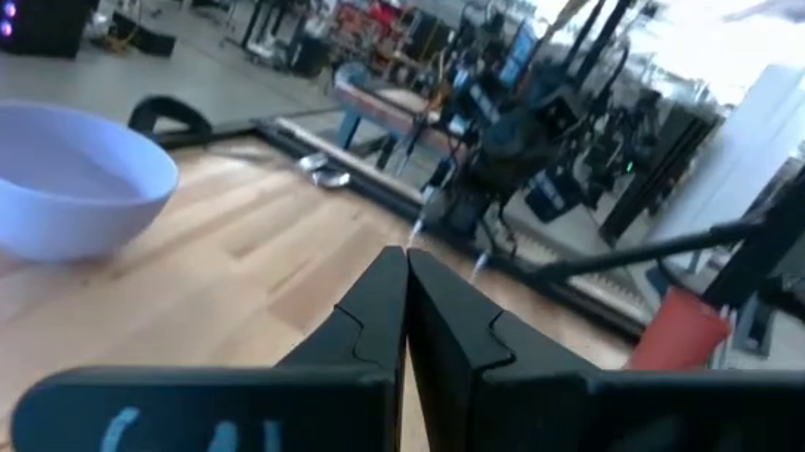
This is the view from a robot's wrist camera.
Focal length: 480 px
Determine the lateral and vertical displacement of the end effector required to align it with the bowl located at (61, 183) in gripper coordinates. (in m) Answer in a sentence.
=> Shift 0.269m left and 0.075m down.
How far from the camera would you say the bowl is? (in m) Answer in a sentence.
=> The bowl sits about 0.398m away.
